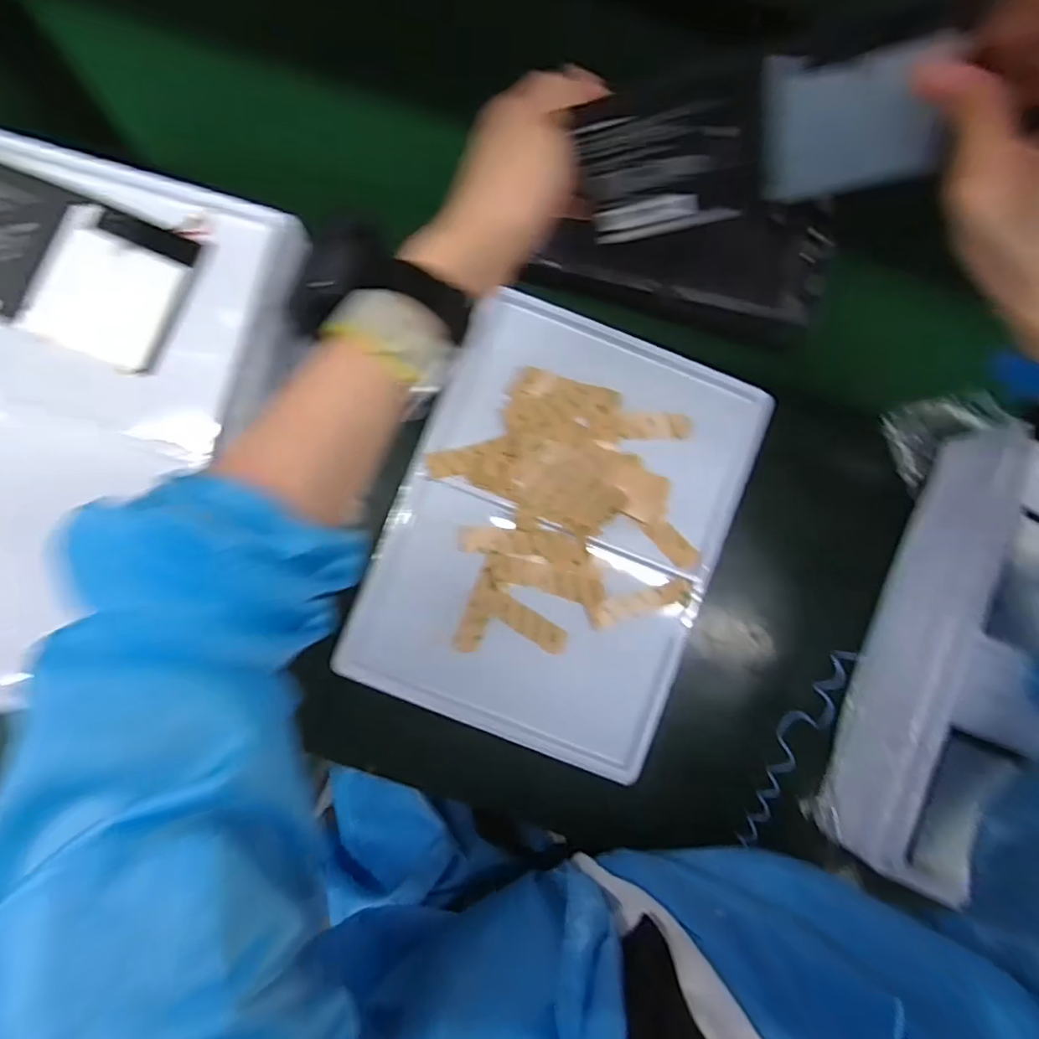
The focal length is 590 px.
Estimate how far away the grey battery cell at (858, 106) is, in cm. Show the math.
Opposite edges: (762, 122), (941, 122)
Actual size ~ 8.6 cm
Size in the image = 941 - 762 = 179 px
Depth = focal length * actual size / size in the image = 590 * 8.6 / 179 = 28.3 cm
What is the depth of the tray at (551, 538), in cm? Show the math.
Opposite edges: (633, 337), (479, 729)
Actual size ~ 32.7 cm
Size in the image = sqrt((633 - 479)**2 + (729 - 337)**2) = 421 px
Depth = focal length * actual size / size in the image = 590 * 32.7 / 421 = 45.8 cm
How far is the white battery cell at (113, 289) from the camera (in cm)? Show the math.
Opposite edges: (103, 209), (37, 337)
Actual size ~ 8.7 cm
Size in the image = sqrt((103 - 37)**2 + (337 - 209)**2) = 144 px
Depth = focal length * actual size / size in the image = 590 * 8.7 / 144 = 35.6 cm
